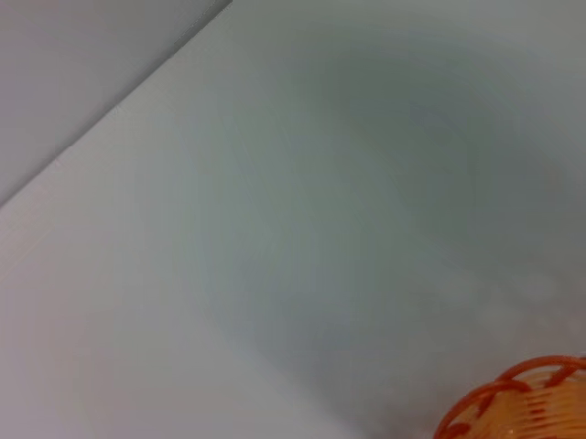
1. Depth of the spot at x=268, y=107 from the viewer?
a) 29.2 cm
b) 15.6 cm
a
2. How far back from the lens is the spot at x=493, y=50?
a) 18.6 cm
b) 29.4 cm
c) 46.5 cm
b
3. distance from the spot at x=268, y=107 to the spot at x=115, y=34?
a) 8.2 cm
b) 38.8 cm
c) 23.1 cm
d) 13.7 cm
a
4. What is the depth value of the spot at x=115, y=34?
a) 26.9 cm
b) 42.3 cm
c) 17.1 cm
a
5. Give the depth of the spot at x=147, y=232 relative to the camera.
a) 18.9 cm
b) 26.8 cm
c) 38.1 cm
b
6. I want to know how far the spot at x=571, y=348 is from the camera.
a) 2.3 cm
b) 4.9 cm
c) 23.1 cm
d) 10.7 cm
c
